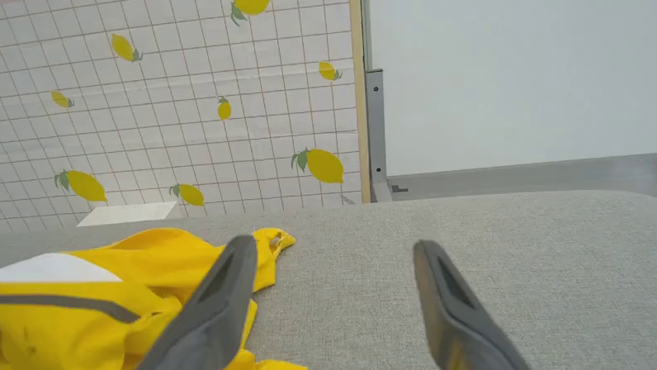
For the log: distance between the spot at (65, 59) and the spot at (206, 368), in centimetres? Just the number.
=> 99.8
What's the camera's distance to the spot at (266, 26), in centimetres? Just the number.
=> 83.2
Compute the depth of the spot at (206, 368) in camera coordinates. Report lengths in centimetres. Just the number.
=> 7.4
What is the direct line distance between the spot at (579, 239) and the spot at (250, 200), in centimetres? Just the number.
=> 76.7
